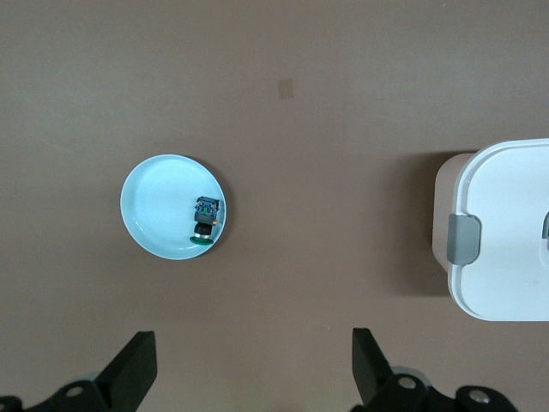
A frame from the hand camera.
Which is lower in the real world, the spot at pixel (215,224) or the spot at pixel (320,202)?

the spot at pixel (320,202)

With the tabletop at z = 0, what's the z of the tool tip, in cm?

around 41.6 centimeters

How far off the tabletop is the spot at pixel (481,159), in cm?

around 15.2 centimeters

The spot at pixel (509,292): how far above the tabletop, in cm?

around 15.3 centimeters

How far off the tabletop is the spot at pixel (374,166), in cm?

around 0.0 centimeters

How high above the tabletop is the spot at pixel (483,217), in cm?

around 15.4 centimeters

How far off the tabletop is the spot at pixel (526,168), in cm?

around 15.5 centimeters

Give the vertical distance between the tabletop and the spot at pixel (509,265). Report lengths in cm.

around 15.4 centimeters

